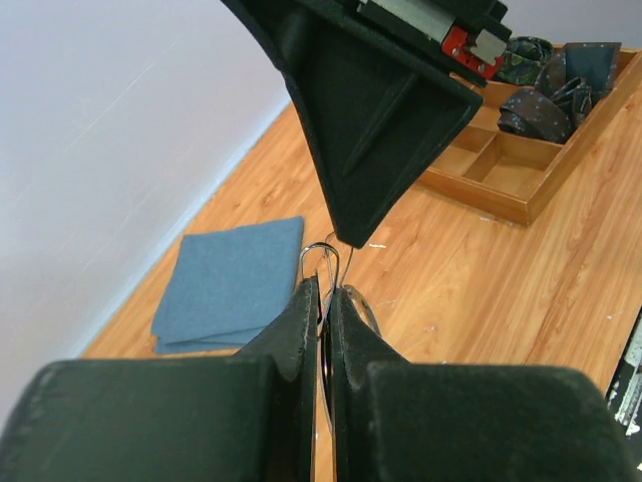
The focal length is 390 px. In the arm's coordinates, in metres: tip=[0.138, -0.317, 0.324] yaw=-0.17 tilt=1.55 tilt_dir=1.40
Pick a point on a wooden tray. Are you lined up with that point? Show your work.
Wooden tray: at (505, 175)
Spot straight below the gripper: (465, 454)
Offset right in the image ≈ 0.117 m
Offset up in the image ≈ 0.319 m
Image right, in the arm's axes = (cos(yaw), sin(yaw)) = (cos(-0.17), sin(-0.17)) = (0.986, -0.169)
Image up, in the arm's axes = (-sin(yaw), cos(yaw)) = (0.169, 0.986)
Move = offset right · image right + offset up · image up = 0.117 · (0.986, -0.169) + 0.319 · (0.169, 0.986) = (0.169, 0.295) m
Goal = tip + move = (0.138, -0.317) + (0.169, 0.295) = (0.307, -0.022) m
Distance to move = √(0.169² + 0.295²) = 0.340 m
Lined up (within 0.02 m)? 0.340 ≥ 0.02, so no
